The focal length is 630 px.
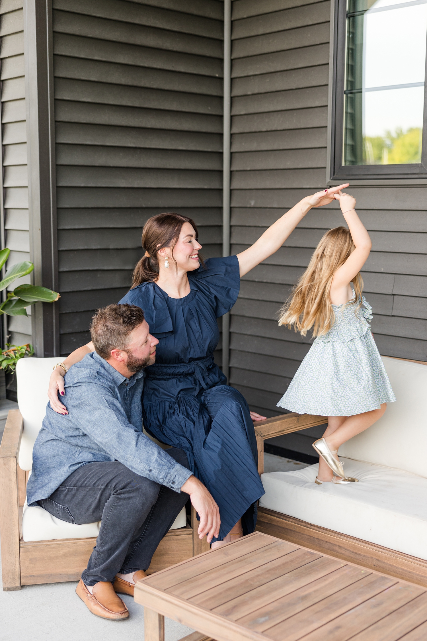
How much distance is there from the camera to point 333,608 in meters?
1.60

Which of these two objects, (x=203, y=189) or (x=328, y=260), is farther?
(x=203, y=189)

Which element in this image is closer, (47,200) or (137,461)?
(137,461)

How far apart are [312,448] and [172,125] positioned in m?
2.13

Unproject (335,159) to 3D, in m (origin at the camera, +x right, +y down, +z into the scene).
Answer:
(0.67, -0.89, 3.45)

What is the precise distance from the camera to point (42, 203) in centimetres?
334

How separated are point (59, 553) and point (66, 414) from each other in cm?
55

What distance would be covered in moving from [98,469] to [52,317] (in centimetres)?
139

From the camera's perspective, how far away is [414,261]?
3.19m

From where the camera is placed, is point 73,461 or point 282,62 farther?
point 282,62

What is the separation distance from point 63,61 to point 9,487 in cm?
222

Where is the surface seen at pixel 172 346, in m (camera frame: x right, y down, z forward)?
(-0.18, 0.11, 2.68)

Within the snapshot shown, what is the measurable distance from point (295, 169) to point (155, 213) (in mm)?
883

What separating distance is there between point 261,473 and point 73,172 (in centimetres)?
193

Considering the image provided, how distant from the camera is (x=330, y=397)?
258cm

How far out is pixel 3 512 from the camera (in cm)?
233

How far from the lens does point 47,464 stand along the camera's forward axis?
92.1 inches

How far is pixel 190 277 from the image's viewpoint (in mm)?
2912

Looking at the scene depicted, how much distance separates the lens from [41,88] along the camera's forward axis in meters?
3.26

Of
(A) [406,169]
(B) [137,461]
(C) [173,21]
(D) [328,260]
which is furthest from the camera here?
(C) [173,21]

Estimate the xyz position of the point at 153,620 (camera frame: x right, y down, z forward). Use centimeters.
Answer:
(-17, 84, 175)

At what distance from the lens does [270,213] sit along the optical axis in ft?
12.7

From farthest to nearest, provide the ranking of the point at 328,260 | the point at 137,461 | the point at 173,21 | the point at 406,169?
the point at 173,21
the point at 406,169
the point at 328,260
the point at 137,461
